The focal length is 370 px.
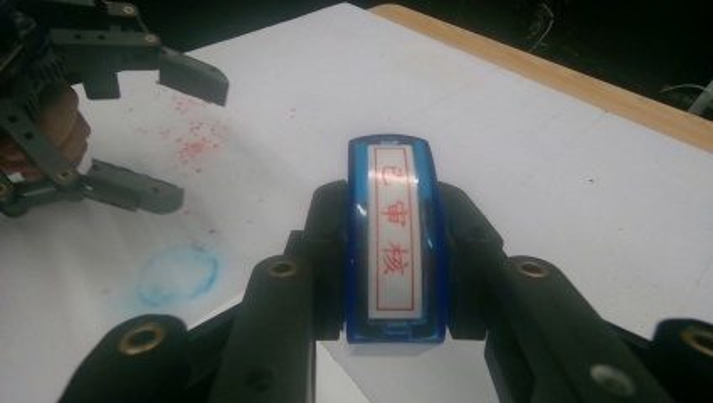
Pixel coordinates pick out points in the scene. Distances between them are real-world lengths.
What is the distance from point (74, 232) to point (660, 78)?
5.927ft

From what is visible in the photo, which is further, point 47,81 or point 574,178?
point 574,178

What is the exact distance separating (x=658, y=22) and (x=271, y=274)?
179.3cm

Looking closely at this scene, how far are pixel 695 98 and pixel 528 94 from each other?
4.590ft

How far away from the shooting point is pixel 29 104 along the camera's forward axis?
0.176 m

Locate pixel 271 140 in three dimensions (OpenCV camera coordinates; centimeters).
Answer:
(-7.4, -5.4, 32.1)

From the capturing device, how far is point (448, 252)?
8.2 centimetres

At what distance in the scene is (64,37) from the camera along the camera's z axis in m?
0.184

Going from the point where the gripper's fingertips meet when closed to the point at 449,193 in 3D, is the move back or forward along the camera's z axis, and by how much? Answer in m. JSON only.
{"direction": "back", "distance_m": 0.018}

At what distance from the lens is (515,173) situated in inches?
11.46

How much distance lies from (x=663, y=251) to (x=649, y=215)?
0.032m

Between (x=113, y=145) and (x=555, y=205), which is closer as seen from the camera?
(x=555, y=205)

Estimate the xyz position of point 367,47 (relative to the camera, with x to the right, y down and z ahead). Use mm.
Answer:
(14, -188, 446)

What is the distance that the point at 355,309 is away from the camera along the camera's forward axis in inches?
3.19

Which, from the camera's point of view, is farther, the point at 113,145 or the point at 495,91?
the point at 495,91

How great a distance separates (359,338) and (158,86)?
39.9 cm

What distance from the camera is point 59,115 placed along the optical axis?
8.17 inches

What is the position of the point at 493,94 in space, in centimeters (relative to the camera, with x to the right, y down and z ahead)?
(14.1, -10.9, 37.3)

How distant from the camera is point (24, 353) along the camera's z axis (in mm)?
195

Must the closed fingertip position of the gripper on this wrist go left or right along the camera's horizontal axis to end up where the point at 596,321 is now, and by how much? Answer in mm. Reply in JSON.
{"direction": "right", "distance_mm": 29}

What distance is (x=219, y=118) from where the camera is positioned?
0.345 meters

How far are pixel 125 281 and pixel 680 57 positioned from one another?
1763 millimetres

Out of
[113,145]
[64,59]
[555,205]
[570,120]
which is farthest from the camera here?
[570,120]

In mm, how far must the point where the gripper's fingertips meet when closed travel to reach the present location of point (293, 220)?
155

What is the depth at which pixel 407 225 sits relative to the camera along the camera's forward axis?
3.36 inches

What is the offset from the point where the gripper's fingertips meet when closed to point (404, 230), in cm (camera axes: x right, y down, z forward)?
(0.2, 0.0, -2.7)

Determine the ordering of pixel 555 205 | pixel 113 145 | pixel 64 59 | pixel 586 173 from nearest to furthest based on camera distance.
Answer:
pixel 64 59, pixel 555 205, pixel 586 173, pixel 113 145
